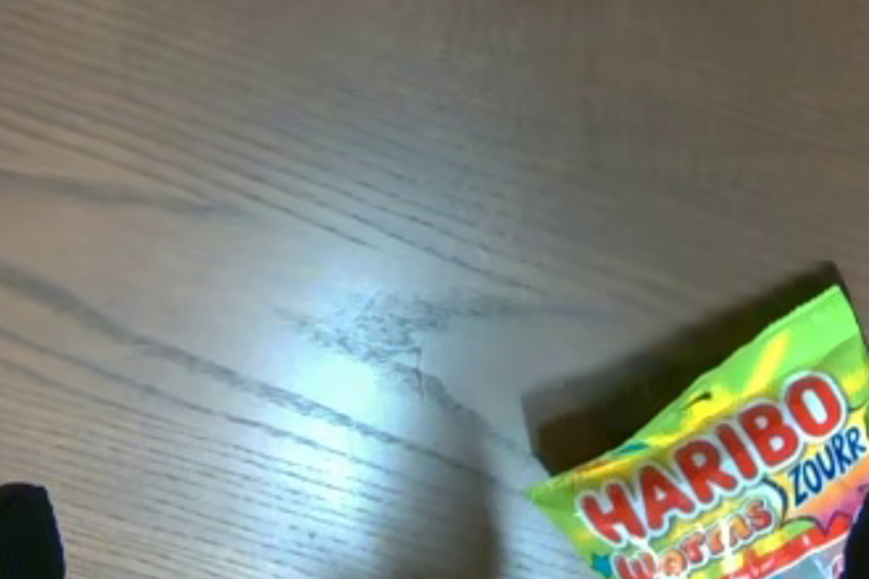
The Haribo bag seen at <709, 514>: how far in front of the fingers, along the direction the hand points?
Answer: ~0.174 metres
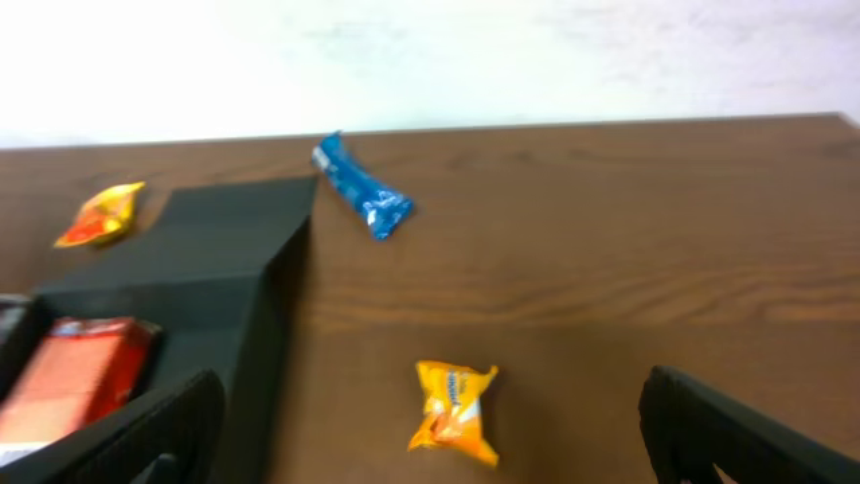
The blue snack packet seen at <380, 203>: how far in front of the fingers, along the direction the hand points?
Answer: ~0.387 metres
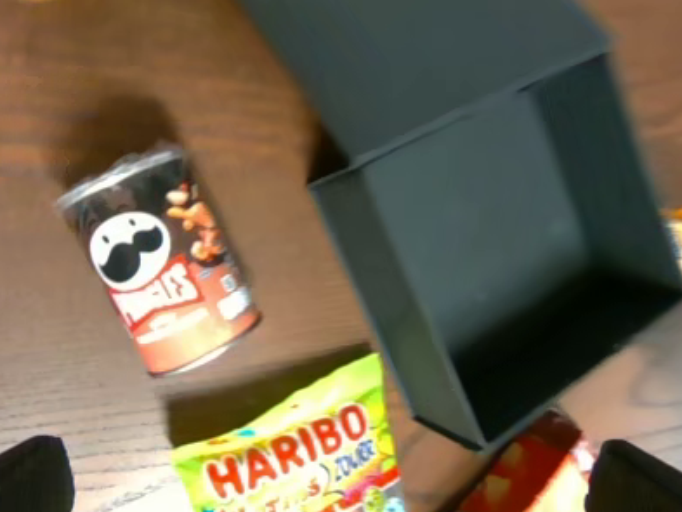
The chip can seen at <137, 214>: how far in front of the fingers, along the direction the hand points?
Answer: ~0.181 metres
